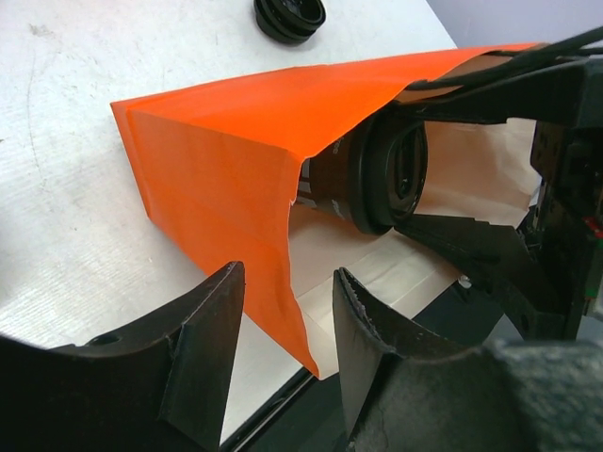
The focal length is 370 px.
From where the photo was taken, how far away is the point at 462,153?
0.280 metres

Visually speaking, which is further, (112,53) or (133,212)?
(112,53)

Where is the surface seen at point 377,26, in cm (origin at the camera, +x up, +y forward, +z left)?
(33.1, 59.7, -12.6)

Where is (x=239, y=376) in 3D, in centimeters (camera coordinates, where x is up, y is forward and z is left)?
(-14.5, 36.7, 5.9)

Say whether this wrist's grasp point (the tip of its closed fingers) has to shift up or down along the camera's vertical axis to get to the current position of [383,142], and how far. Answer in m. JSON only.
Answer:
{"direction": "up", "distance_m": 0.067}

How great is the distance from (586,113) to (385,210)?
112 millimetres

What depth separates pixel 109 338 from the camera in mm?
75

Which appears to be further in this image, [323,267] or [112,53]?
[112,53]

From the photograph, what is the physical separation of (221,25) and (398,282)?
408 mm

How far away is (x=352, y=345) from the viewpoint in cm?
9.2

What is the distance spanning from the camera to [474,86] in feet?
0.584

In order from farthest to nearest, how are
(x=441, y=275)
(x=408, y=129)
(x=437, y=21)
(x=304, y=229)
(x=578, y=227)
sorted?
(x=437, y=21), (x=304, y=229), (x=441, y=275), (x=408, y=129), (x=578, y=227)

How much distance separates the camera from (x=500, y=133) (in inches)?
10.35

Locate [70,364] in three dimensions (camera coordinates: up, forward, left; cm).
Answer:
(-1.6, 4.2, 2.6)

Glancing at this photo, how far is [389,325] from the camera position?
8.6cm

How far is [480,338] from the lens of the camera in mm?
519

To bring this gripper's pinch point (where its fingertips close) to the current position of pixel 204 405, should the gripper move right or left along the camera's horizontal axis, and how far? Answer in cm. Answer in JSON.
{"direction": "left", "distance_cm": 1.9}

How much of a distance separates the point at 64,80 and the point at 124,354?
409mm

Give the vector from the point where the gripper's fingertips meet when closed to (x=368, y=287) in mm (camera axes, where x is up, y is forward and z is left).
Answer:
(-18, 79, -48)

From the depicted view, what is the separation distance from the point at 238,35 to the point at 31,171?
0.294 meters

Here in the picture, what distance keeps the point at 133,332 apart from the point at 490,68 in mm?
184

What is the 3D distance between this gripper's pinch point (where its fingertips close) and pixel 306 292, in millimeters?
84

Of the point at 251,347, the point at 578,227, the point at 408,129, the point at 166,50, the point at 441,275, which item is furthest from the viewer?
the point at 166,50

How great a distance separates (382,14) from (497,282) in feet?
1.875

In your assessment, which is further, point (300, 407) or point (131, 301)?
point (300, 407)

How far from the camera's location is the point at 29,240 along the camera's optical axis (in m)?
0.320

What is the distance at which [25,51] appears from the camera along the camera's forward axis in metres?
0.358
